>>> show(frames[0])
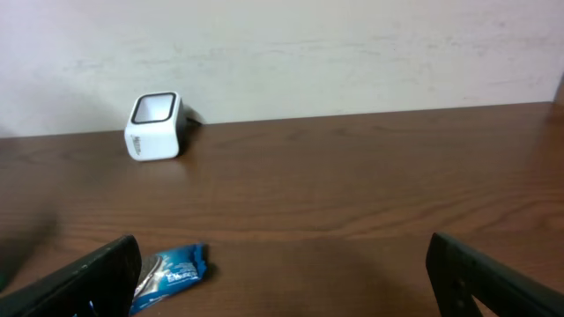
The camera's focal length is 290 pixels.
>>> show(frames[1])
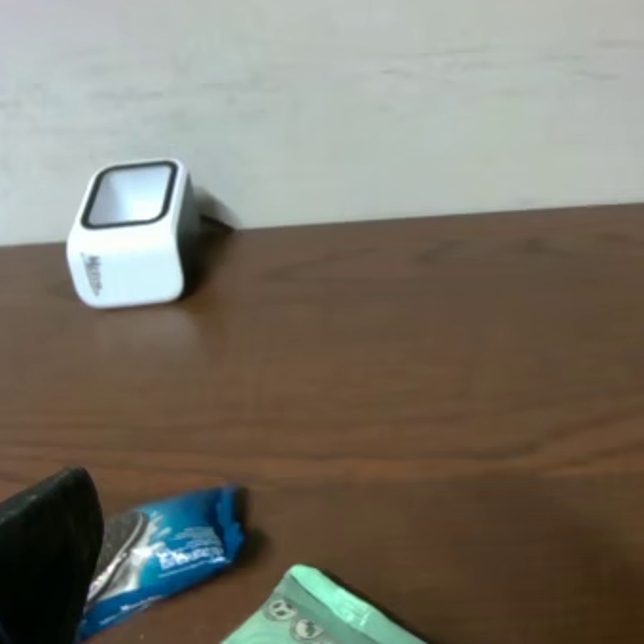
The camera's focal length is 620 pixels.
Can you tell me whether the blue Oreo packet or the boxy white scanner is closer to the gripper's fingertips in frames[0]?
The blue Oreo packet.
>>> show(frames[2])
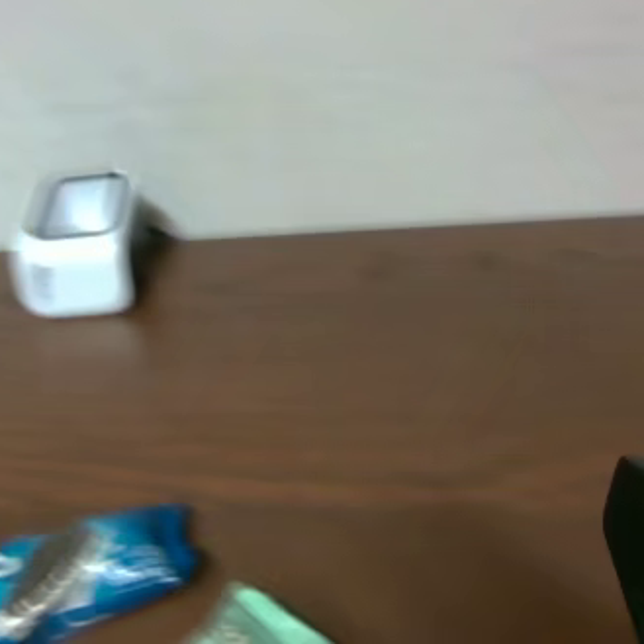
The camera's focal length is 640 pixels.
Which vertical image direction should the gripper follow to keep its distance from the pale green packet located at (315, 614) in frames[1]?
Up.
